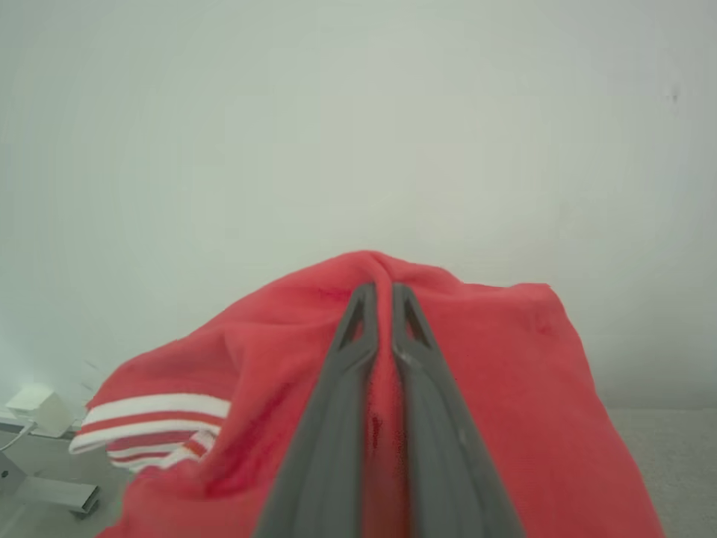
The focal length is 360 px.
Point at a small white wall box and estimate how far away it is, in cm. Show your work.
Pixel: (37, 406)
Opposite edges: (20, 390), (64, 433)
Apparent span = √((64 - 20)² + (433 - 390)²) = 62 px
Physical span ≈ 12.0 cm
Distance from the camera = focal length · physical span / apparent span = 360 · 12.0 / 62 = 69.7 cm
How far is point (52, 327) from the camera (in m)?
0.583
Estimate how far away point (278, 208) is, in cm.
41.5
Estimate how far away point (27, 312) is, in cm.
57.5
